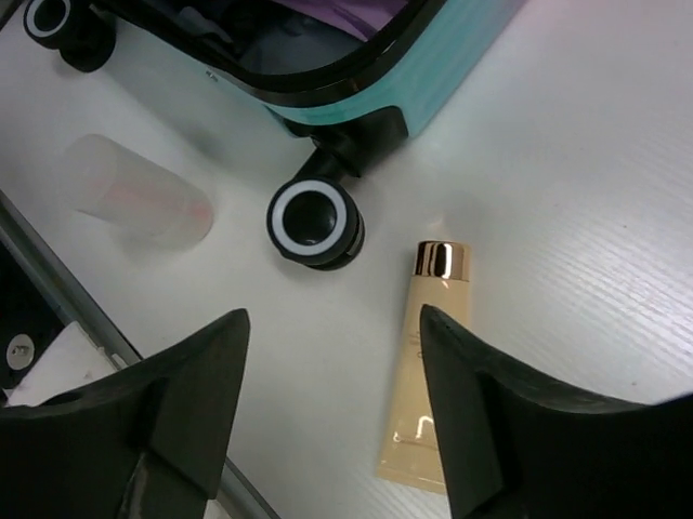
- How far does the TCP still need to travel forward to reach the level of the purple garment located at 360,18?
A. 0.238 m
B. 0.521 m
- A
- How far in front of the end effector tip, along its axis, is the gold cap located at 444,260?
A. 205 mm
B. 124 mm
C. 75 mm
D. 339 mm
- C
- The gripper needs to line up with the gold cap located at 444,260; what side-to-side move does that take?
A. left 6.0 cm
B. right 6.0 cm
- B
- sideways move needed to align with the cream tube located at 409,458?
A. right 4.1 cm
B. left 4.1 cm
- A
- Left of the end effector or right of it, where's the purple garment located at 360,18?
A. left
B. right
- B
